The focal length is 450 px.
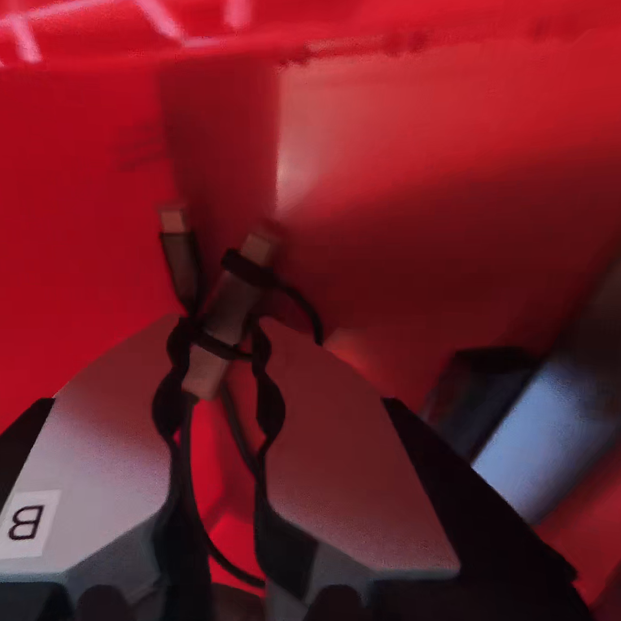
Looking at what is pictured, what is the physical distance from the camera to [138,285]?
127 millimetres

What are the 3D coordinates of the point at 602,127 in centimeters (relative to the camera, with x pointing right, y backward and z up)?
(5.1, -9.9, 3.2)

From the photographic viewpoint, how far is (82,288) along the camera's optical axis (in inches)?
4.29

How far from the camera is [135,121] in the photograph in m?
0.117

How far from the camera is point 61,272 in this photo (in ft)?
0.336

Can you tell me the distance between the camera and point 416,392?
14.0 cm

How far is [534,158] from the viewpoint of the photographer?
104 mm

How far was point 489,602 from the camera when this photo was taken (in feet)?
0.205

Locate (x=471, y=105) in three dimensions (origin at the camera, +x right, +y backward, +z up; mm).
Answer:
(30, -104, 40)

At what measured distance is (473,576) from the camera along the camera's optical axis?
0.066 meters

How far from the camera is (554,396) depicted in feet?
0.380

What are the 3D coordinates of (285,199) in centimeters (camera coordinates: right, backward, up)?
(-0.9, -12.6, 2.9)
